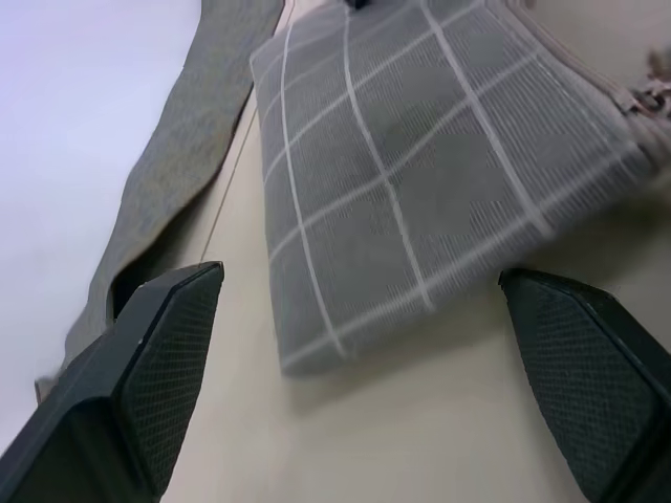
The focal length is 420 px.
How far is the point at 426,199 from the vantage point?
0.345 ft

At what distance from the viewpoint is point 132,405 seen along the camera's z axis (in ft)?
0.191

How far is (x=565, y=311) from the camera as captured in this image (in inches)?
2.98

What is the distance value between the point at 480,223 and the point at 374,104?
0.180 ft

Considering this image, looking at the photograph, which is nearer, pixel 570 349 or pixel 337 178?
pixel 570 349

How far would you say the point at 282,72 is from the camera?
182mm

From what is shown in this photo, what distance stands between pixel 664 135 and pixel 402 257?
57mm

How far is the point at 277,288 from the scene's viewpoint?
0.138 metres

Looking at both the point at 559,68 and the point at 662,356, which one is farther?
the point at 559,68

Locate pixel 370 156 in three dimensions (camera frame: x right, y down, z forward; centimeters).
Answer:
(1.1, -2.9, 12.2)

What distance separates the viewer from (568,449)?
0.074 m

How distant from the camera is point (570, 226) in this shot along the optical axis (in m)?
0.083

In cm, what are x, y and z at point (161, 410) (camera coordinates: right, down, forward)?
(-2.8, 2.5, 6.7)

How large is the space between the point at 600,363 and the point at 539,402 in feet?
0.072

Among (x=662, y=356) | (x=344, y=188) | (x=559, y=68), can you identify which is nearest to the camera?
(x=662, y=356)

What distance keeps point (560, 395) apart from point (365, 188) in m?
0.072

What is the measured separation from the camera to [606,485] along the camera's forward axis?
0.066 meters

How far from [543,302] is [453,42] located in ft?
0.241

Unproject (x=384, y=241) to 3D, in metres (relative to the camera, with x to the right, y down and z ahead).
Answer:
(0.013, -0.003, 0.111)

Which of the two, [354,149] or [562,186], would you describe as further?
[354,149]

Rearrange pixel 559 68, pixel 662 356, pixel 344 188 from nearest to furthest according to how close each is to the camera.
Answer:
pixel 662 356
pixel 559 68
pixel 344 188

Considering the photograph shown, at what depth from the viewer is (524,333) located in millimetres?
88

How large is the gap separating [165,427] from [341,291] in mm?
60
